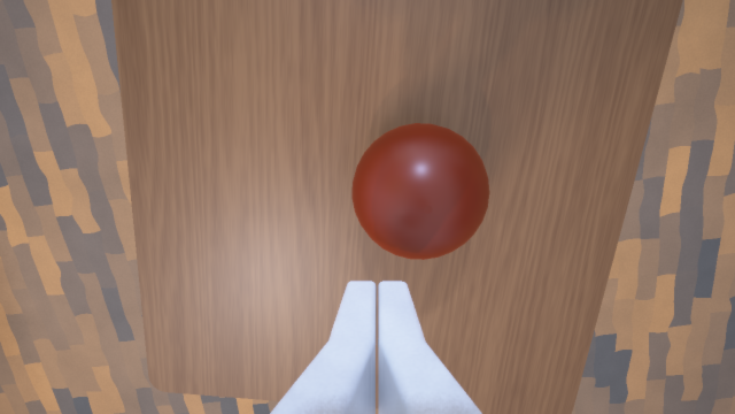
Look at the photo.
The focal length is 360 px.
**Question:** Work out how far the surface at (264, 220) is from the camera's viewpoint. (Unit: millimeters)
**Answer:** 189 mm.

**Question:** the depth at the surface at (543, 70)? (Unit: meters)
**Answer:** 0.167 m.

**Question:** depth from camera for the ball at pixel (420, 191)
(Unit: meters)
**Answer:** 0.126 m.

